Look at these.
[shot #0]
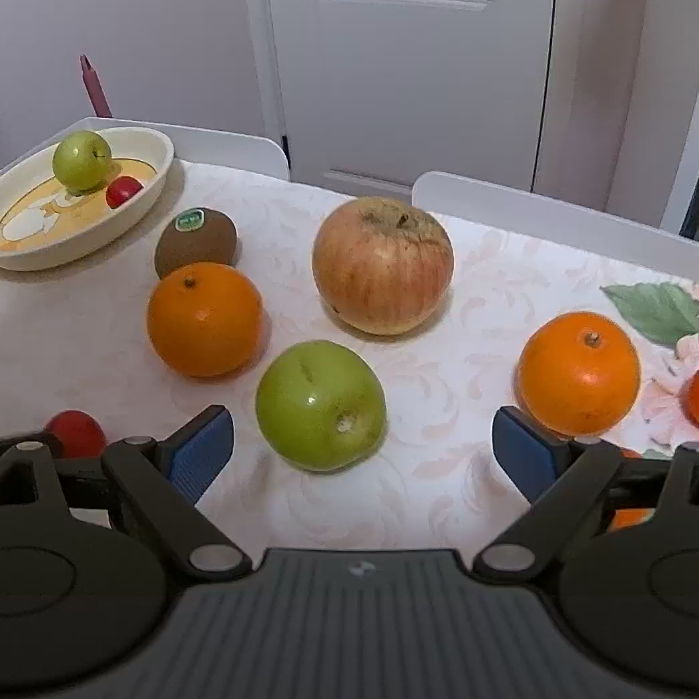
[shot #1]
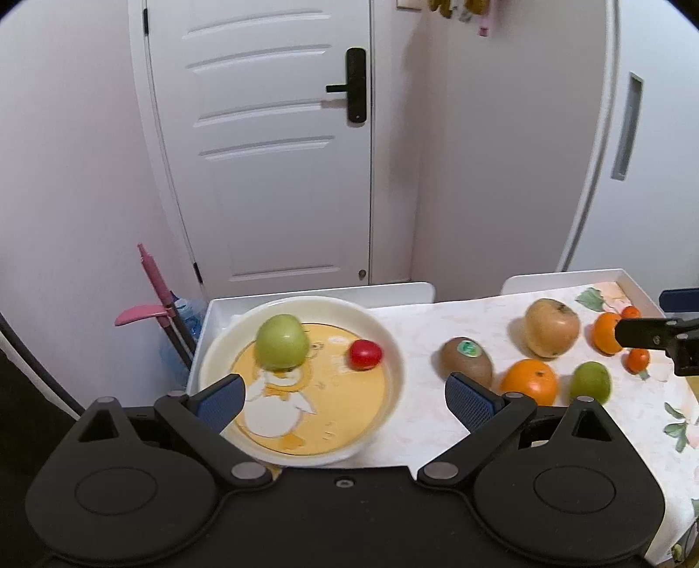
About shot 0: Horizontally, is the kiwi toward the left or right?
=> left
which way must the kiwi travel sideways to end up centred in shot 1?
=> left
